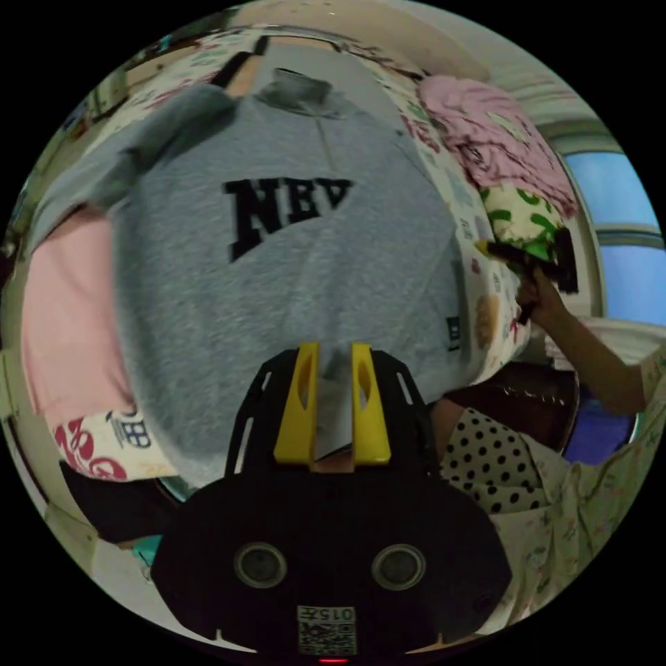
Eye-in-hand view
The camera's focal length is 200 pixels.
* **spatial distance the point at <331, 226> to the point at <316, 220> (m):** 0.031
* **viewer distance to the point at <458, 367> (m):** 0.532
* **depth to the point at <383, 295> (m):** 0.386
